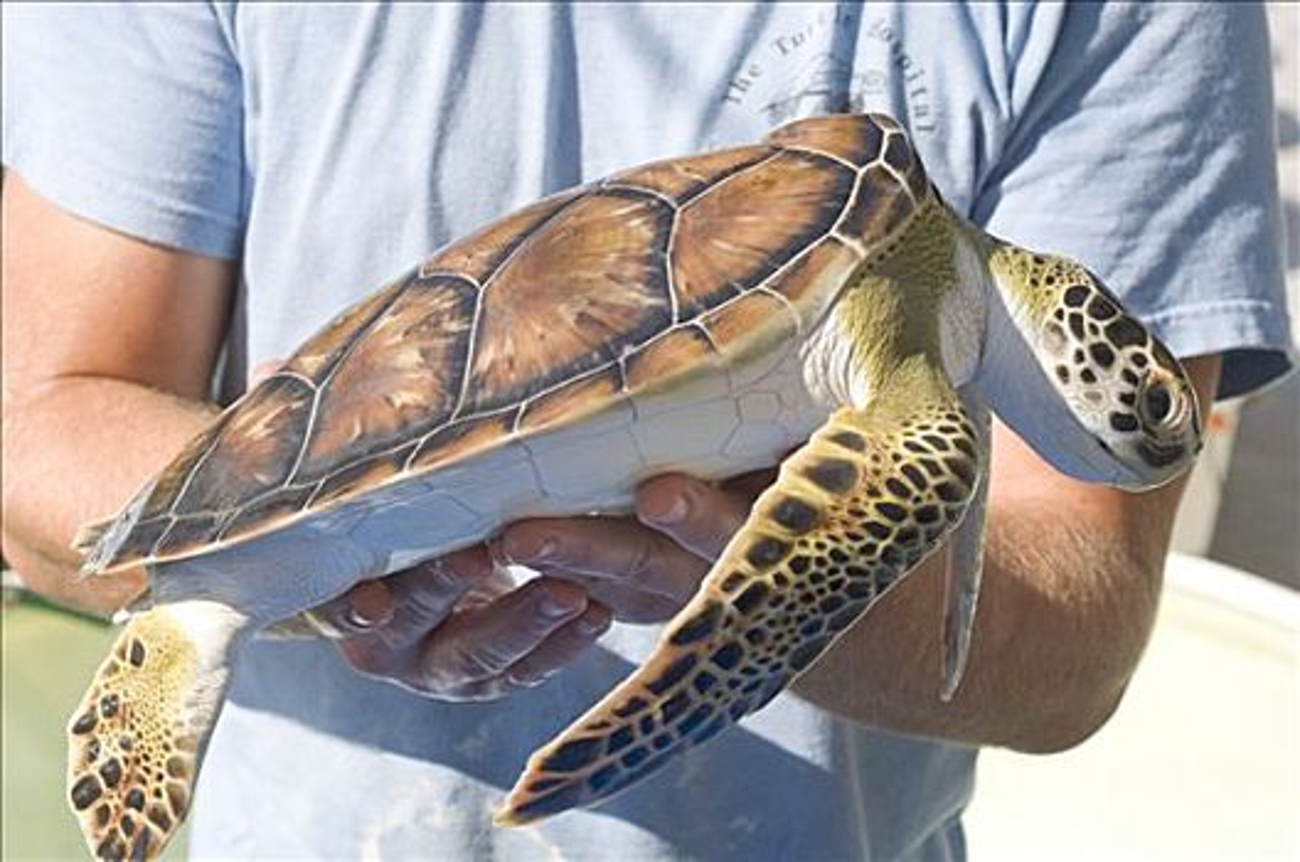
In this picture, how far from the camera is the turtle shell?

approx. 100.0 cm

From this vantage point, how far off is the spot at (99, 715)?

approx. 109.5 cm

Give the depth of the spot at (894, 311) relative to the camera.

approx. 100.3 cm

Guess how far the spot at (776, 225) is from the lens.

approx. 99.8 cm

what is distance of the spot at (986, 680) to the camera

approx. 123.2 cm

